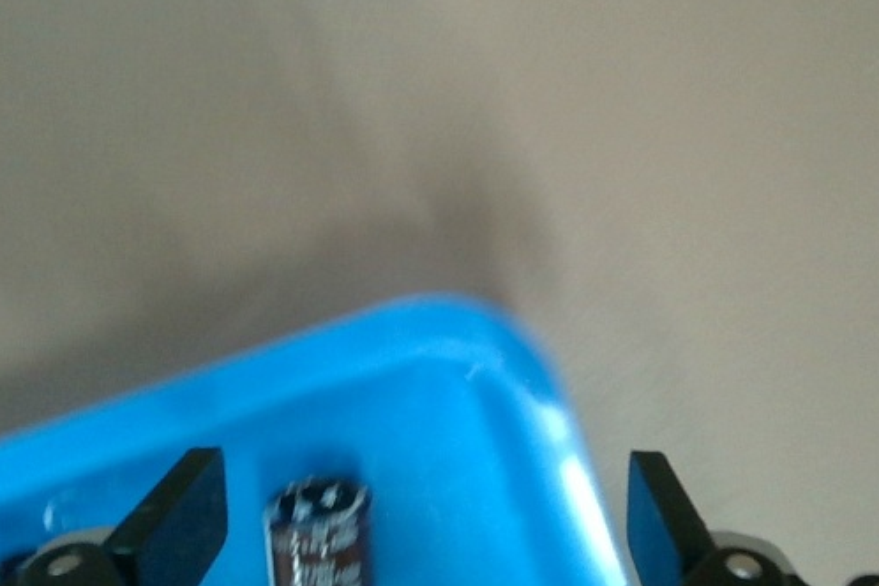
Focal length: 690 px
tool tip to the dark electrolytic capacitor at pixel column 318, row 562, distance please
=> Close to 4.5 cm.
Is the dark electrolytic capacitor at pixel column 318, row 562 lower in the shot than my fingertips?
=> Yes.
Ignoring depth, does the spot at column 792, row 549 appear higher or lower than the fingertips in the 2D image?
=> In the 2D image, the spot at column 792, row 549 appears lower than the fingertips.
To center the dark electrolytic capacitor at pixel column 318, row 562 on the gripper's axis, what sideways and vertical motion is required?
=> Go 3.0 cm to the left and 2.9 cm down.
